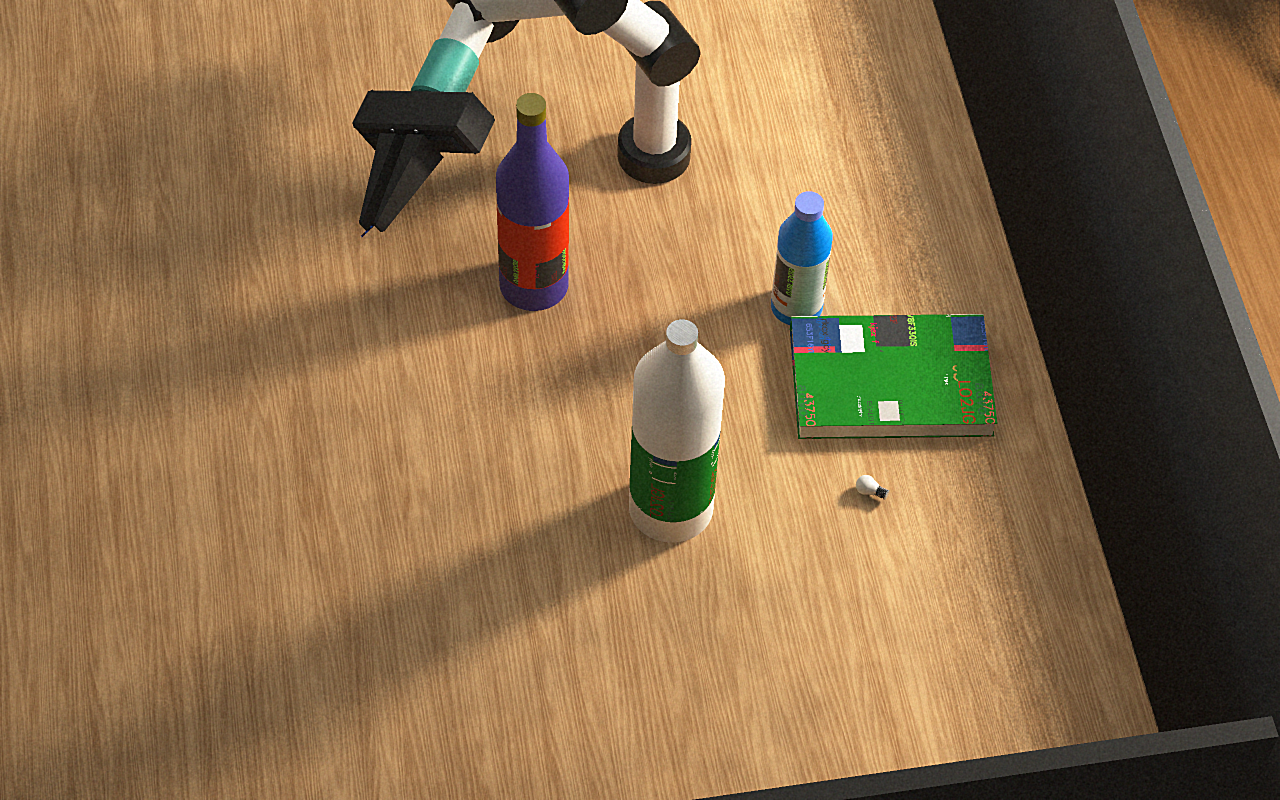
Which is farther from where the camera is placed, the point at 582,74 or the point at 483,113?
the point at 582,74

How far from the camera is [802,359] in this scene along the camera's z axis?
280.2cm

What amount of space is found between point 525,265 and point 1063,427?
0.598 meters

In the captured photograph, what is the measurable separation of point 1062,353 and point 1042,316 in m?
0.085

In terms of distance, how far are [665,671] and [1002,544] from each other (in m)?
0.381

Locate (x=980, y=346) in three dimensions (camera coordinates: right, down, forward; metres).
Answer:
(0.366, -0.057, 2.817)

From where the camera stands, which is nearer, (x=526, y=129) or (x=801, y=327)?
(x=526, y=129)

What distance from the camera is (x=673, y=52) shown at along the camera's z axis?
2790mm

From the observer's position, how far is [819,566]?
268.8 cm

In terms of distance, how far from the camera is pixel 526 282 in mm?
2817

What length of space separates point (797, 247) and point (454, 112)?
1.292 feet

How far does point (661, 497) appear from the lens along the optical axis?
8.630 feet

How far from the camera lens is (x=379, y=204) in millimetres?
2819

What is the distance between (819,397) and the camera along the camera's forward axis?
2775 millimetres

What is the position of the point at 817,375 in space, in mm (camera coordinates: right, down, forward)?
(189, -26, 2790)

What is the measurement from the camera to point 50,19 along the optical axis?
3.079 metres

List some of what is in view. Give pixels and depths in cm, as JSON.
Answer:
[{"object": "bottle", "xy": [802, 260], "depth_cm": 275.8}, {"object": "bulb", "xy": [870, 487], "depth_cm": 272.3}]
